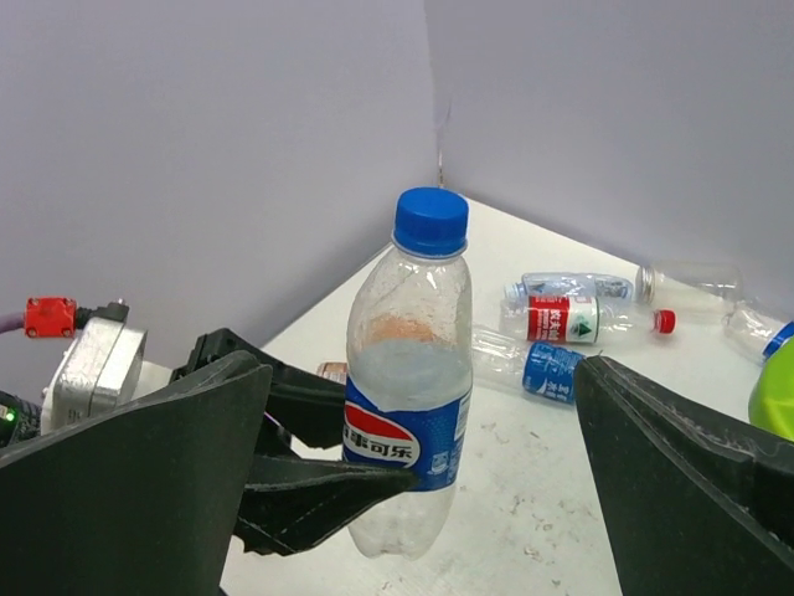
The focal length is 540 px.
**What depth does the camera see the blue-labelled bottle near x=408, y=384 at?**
About 0.248m.

